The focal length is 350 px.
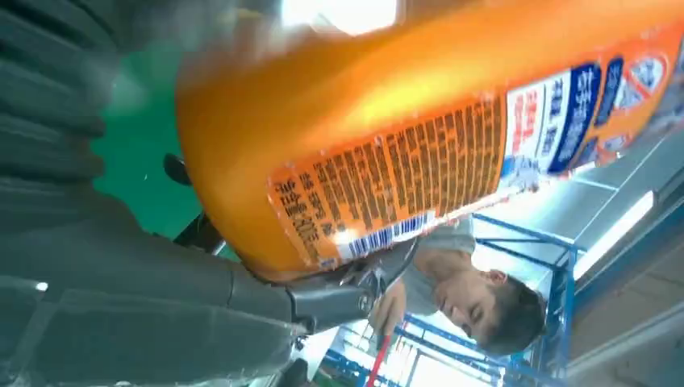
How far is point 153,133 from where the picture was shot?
0.327 meters

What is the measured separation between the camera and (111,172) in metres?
0.300

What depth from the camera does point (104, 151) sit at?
0.288 m

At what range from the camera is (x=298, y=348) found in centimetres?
93.9
